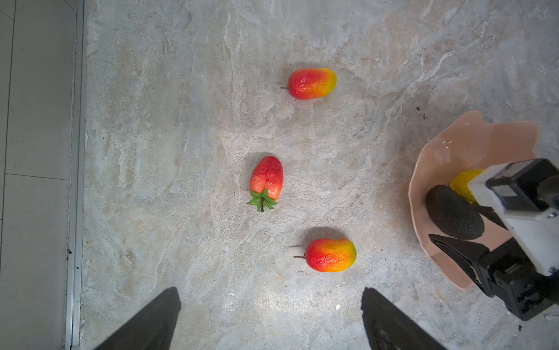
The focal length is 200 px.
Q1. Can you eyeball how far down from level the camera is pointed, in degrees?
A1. roughly 82°

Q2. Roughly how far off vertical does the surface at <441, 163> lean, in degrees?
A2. roughly 79°

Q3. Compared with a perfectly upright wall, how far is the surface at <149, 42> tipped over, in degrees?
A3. roughly 90°

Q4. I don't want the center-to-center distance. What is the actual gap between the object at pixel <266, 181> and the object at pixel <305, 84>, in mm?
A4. roughly 99 millimeters

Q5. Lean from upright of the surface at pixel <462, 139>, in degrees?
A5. roughly 60°

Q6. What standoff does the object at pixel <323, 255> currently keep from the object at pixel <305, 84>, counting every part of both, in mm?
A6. roughly 212 millimeters

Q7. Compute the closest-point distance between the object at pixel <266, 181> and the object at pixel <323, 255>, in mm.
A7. roughly 82 millimeters

